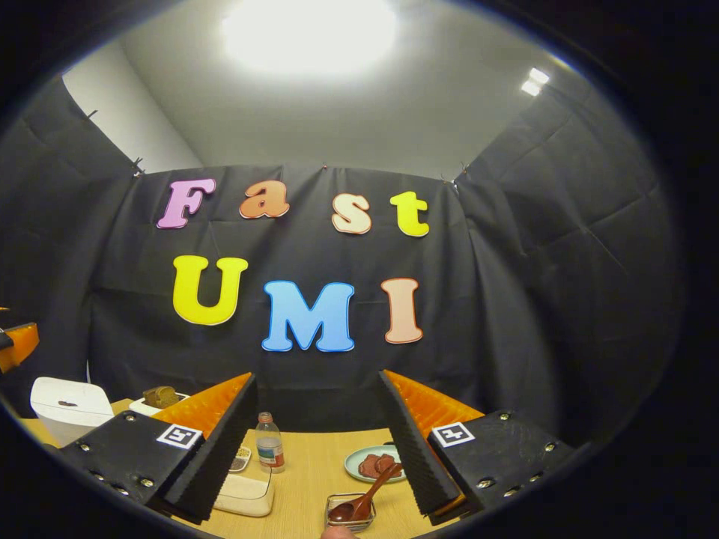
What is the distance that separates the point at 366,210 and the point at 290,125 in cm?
196.9

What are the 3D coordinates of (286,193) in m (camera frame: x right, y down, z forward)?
(-0.339, -0.420, 1.069)

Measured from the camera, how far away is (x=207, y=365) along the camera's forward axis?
2.318 ft

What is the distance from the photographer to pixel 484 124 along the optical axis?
1.935 meters

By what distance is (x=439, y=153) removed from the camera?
2526mm

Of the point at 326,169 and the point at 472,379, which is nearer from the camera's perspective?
the point at 472,379

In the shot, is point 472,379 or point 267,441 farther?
point 472,379

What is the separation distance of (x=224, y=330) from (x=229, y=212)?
59.8 centimetres

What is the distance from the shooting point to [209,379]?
68.7 cm

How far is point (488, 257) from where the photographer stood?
3.415 feet

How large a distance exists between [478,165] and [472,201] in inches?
10.61

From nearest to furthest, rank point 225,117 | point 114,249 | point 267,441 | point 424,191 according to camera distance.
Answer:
point 267,441
point 114,249
point 424,191
point 225,117

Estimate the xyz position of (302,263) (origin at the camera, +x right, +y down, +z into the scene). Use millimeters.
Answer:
(-230, -30, 968)

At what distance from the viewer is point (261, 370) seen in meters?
0.760

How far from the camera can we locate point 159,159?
197.4 cm

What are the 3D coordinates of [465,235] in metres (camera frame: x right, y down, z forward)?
(0.568, -0.202, 1.177)

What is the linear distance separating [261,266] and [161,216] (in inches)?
24.57

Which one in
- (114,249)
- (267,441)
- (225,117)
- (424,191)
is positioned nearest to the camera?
(267,441)

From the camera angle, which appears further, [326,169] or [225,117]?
[225,117]

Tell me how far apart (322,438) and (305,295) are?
0.614 meters

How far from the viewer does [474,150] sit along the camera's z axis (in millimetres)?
2385

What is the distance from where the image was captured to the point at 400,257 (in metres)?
1.090

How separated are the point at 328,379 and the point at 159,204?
1.236m
